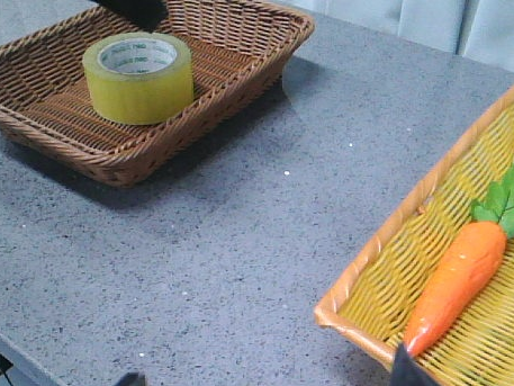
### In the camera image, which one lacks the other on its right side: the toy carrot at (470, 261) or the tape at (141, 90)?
The toy carrot

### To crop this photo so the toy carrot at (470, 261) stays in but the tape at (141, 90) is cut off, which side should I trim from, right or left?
Left

